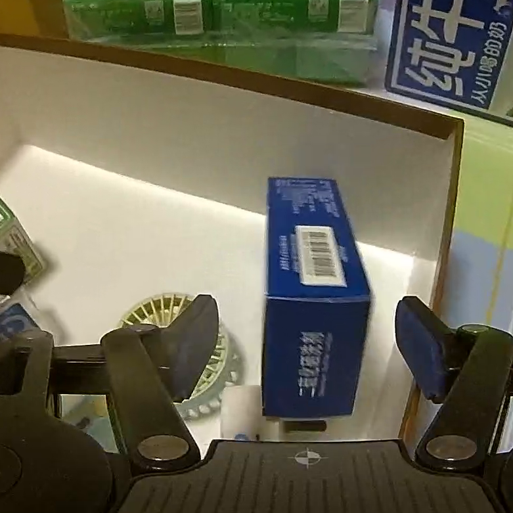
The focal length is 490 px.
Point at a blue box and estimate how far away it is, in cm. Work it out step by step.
Location: (316, 292)
Edges: (266, 297), (370, 300)
Size in pixels = sqrt((370 - 266)^2 + (300 - 297)^2) = 104 px
Real size: about 3.7 cm
Depth = focal length * real size / size in pixels = 490 * 3.7 / 104 = 17.4 cm
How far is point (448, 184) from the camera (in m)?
0.22
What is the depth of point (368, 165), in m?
0.27
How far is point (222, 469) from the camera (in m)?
0.05
